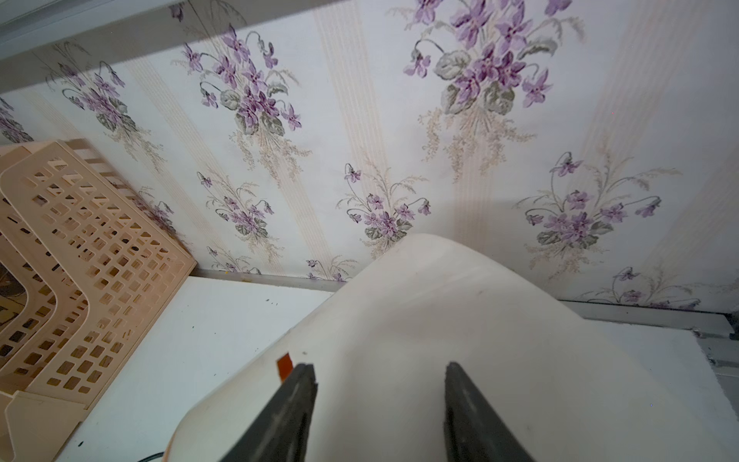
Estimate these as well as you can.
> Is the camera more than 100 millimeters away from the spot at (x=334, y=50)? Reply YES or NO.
YES.
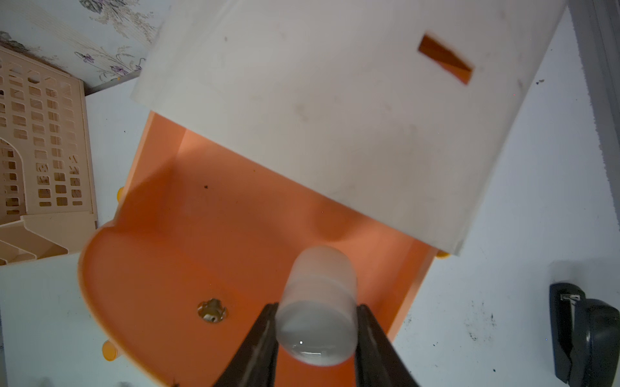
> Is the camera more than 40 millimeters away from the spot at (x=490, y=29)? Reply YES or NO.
YES.
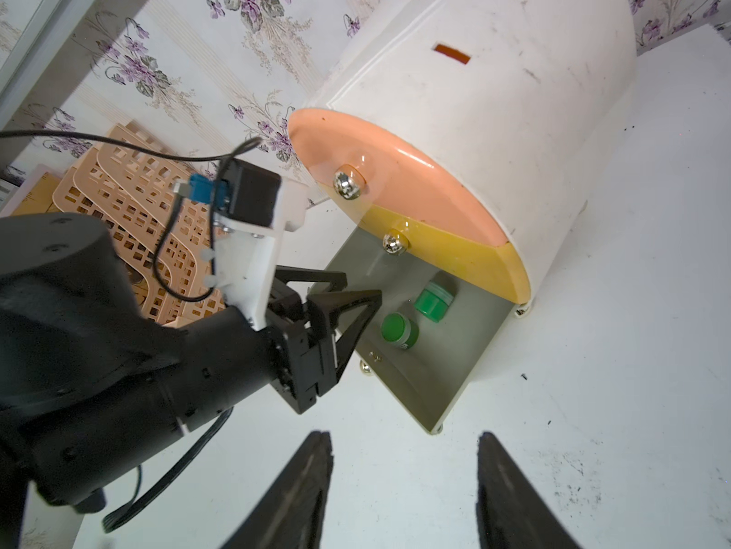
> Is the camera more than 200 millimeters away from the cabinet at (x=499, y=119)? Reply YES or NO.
NO.
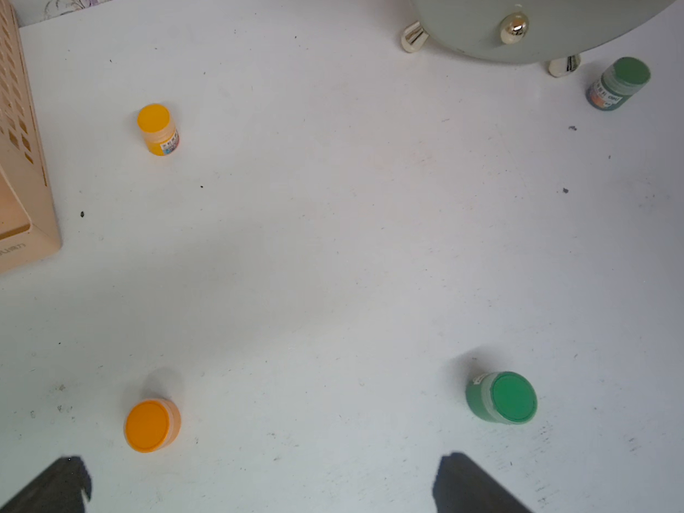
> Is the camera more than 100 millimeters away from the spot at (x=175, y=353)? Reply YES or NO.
YES.
